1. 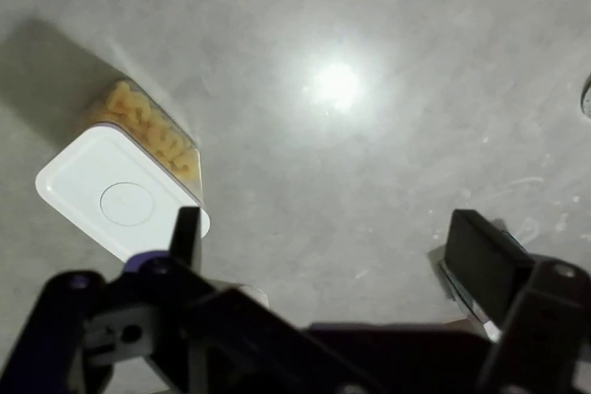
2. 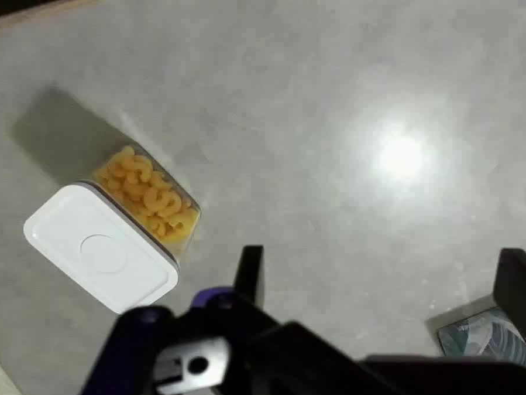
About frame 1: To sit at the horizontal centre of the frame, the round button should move right.
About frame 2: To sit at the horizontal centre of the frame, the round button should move right.
